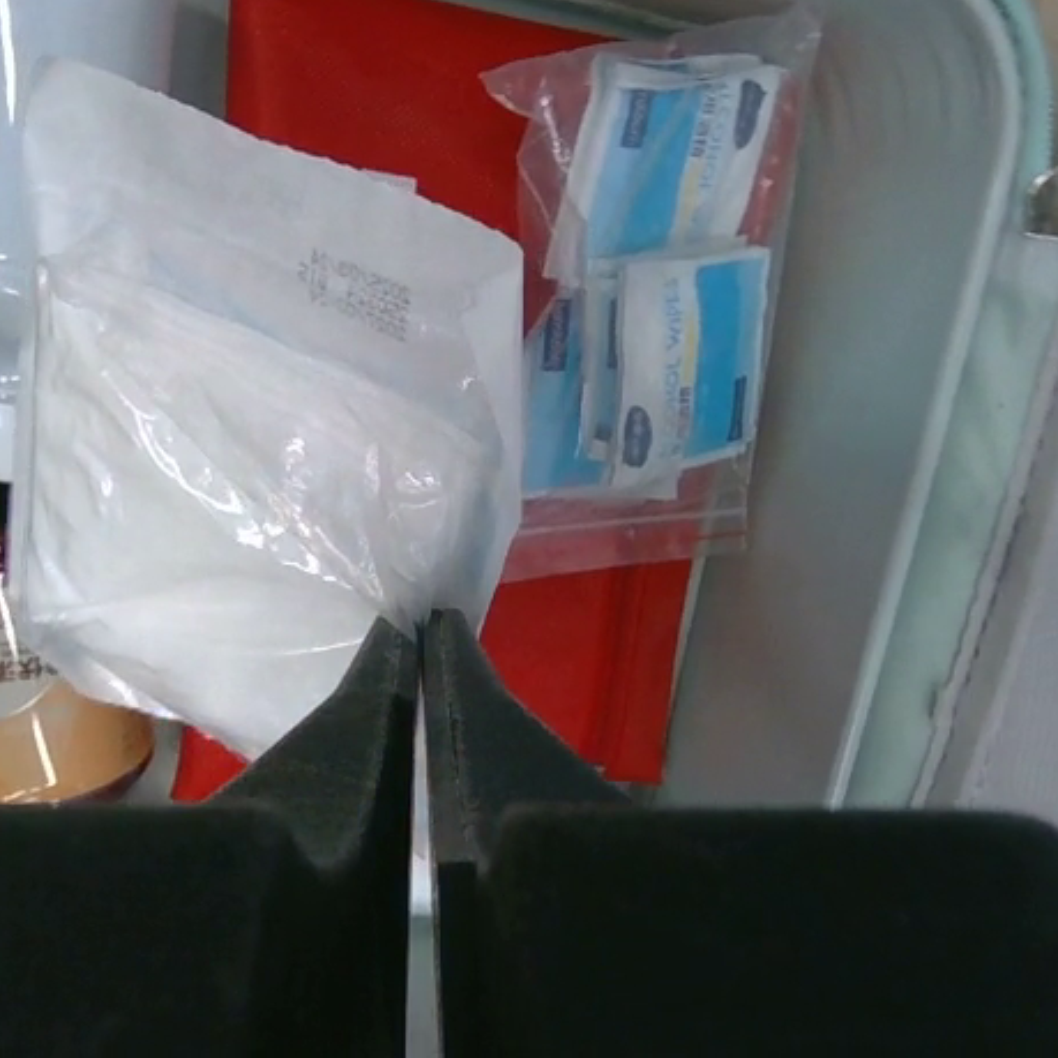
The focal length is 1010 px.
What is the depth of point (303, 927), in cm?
4.3
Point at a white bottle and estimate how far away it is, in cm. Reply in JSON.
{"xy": [14, 8], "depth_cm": 16.4}
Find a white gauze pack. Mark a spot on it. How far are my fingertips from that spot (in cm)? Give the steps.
Where the fingertips would meet: at (420, 623), depth: about 15.0 cm
White gauze pack: at (266, 492), depth: about 15.2 cm
Ahead = object depth - fingertip depth = 15.2 - 15.0 = 0.2 cm
Right of the fingertips: about -2.3 cm
Down from the fingertips: about -2.0 cm
Straight-line distance = sqrt(ahead^2 + right^2 + down^2) = sqrt(0.2^2 + (-2.3)^2 + (-2.0)^2) = 3.1 cm
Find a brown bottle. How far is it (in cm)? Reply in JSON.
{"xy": [35, 745], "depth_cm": 20.2}
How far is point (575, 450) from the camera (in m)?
0.228
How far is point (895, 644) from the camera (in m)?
0.222
